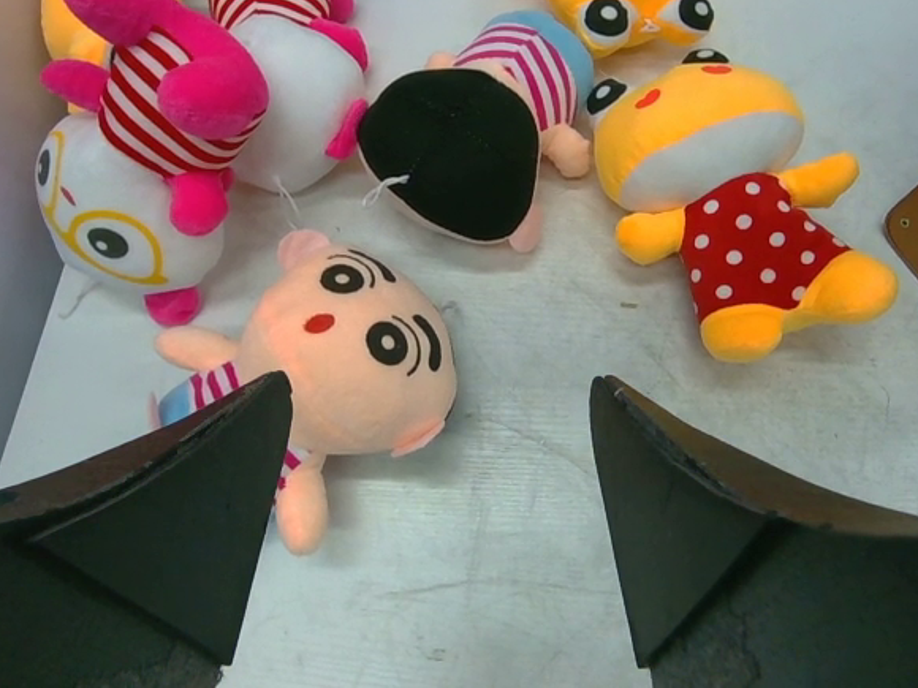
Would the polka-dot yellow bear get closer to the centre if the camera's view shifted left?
no
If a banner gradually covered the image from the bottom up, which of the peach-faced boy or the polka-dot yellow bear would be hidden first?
the peach-faced boy
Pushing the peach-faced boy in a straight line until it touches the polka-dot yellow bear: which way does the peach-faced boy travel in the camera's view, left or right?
right
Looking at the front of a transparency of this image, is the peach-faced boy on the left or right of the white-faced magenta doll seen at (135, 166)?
right
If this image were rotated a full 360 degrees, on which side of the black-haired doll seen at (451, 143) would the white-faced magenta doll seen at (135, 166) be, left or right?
left
